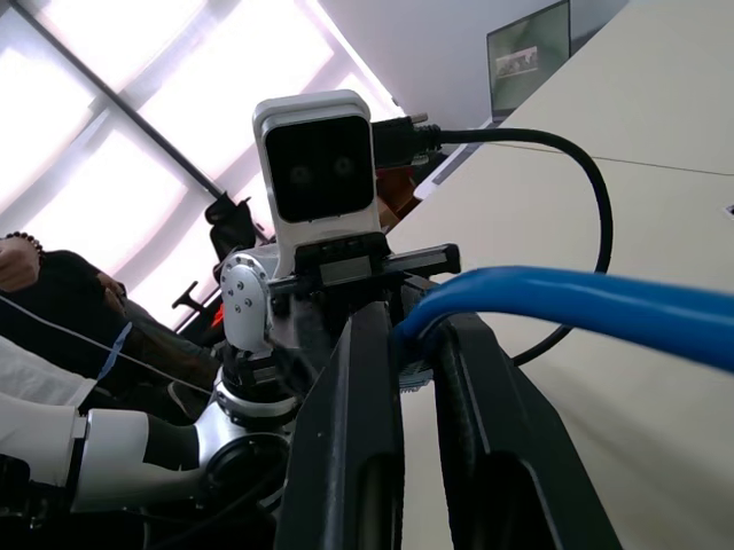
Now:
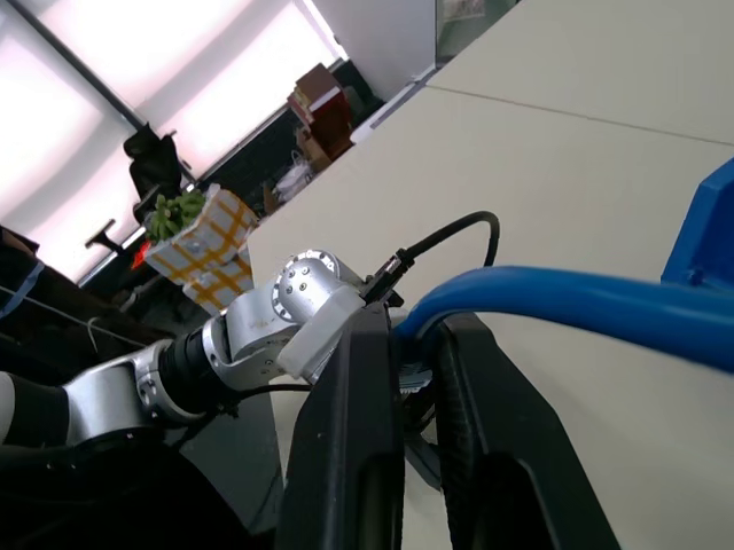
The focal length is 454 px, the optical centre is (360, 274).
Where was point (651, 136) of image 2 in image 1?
[725, 179]
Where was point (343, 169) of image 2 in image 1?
[411, 225]
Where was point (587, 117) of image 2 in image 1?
[654, 163]
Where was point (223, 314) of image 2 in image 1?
moved
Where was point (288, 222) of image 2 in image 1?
hidden
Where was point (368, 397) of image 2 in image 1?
on the gripper
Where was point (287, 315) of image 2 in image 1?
hidden
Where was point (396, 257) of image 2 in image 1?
hidden
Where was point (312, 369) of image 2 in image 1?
hidden
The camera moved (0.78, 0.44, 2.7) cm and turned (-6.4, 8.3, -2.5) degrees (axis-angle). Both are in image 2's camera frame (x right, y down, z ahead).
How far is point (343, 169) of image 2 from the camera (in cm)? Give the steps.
Same point in image 1: (411, 225)
Lens distortion: small
With the camera's turn undone = (411, 225) rotated by (6.4, -8.3, 2.5) degrees = (349, 174)
Disparity in x = 349 - 343 = 6 px, too small to triangulate
Estimated depth ≈ 74.9 cm
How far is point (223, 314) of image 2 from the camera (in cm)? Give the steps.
Same point in image 1: it moved, so can't triangulate
Estimated depth ≈ 33.3 cm
